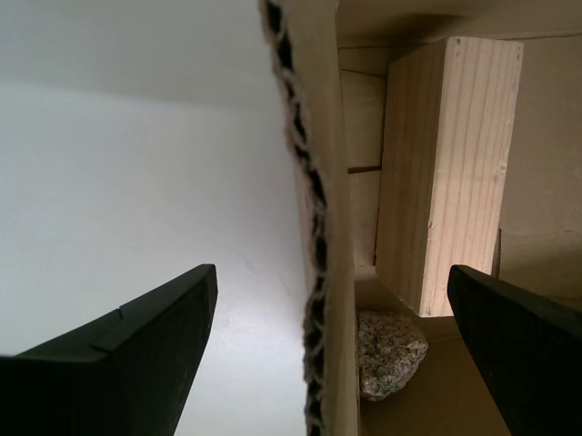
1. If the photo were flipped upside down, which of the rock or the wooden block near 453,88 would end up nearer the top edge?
the rock
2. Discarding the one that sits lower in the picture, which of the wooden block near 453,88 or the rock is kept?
the wooden block
